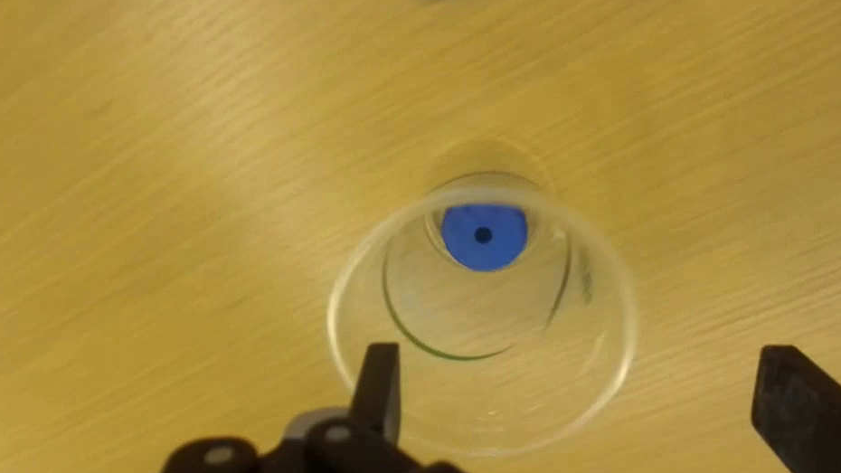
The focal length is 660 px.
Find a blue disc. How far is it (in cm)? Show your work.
Pixel: (482, 228)
Endpoints: (443, 238), (527, 238)
Size in the image = 527 - 443 = 84 px
Physical size ≈ 3.7 cm
Depth = focal length · physical size / size in the image = 660 · 3.7 / 84 = 29.1 cm
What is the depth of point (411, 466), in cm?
10.6
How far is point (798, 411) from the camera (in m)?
0.14
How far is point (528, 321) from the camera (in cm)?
32.7
